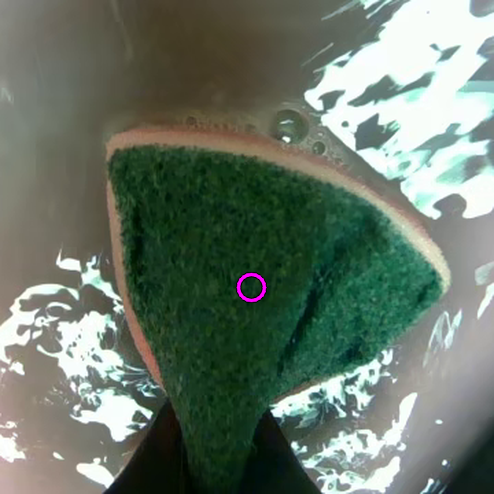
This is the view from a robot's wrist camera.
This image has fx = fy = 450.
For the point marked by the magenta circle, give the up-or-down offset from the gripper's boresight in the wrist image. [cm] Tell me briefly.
Just 3.2 cm up.
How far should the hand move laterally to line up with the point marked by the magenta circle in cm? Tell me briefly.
Best guess: 0.8 cm right.
